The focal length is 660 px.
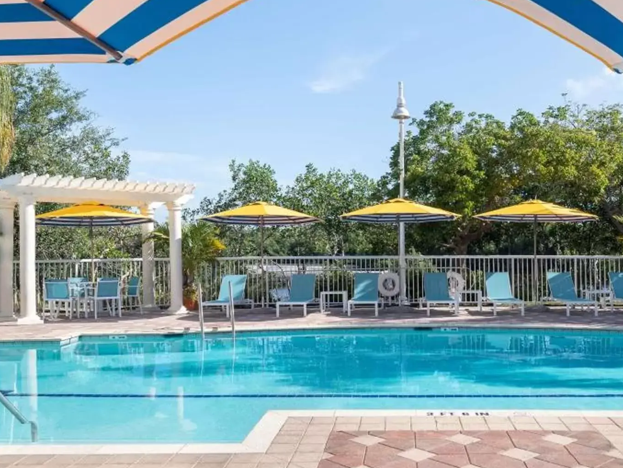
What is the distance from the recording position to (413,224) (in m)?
17.2

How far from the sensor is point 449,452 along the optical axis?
402 cm

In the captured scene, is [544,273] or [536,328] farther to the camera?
[544,273]

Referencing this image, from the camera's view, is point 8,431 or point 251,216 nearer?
point 8,431

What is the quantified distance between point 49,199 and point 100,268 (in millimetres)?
3165

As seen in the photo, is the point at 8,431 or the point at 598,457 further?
the point at 8,431

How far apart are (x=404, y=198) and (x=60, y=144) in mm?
11435

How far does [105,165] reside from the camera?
22136 mm

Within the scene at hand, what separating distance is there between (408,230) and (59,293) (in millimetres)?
8887

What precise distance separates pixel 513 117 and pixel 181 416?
1329 cm

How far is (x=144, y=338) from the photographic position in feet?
37.3

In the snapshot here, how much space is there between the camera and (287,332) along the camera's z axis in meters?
11.1

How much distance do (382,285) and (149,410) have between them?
842cm

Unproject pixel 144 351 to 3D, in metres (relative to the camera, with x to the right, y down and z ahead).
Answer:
(-2.40, 1.75, 10.17)

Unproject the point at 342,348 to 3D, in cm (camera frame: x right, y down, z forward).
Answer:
(51, 177, 1020)

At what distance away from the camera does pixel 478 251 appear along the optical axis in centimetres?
1755

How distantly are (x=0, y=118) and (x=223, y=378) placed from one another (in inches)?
426

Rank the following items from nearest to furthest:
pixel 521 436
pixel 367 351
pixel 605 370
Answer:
pixel 521 436 → pixel 605 370 → pixel 367 351

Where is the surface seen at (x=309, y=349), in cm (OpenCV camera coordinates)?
(1, 178, 1020)

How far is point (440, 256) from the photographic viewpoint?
15.5m

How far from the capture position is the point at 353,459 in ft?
13.0

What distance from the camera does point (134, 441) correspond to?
5.21m

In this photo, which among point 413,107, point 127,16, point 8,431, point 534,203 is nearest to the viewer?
point 127,16
